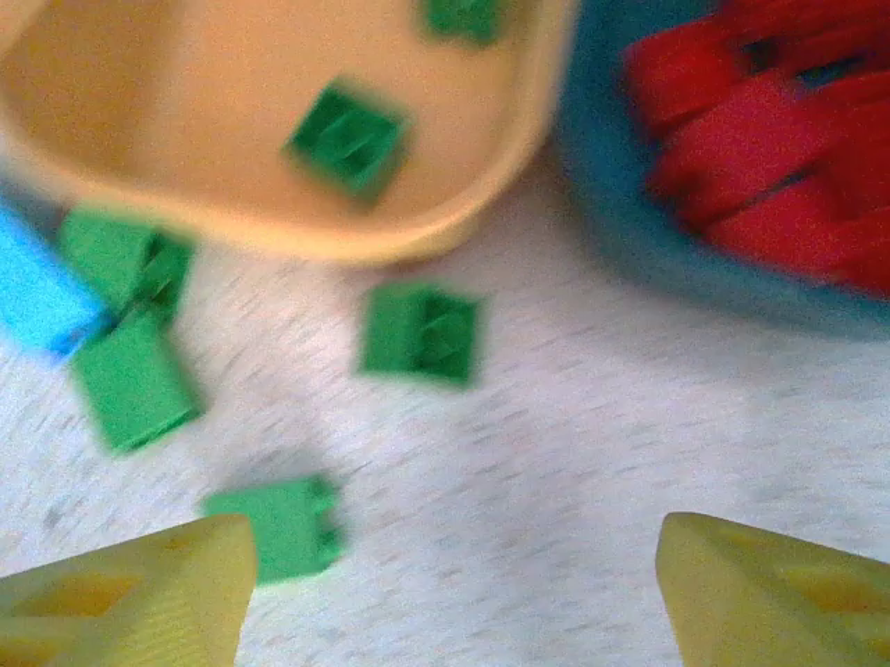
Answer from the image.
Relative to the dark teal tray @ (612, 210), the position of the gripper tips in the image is lower.
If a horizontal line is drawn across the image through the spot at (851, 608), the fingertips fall above it.
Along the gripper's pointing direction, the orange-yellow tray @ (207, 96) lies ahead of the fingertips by 16.6 cm.
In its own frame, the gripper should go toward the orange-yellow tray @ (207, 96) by 9.7 cm left and 6.4 cm up.
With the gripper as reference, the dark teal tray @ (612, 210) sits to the right.
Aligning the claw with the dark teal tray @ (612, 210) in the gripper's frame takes 4.0 cm right and 4.1 cm up.
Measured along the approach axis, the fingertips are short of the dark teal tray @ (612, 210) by 6.9 cm.
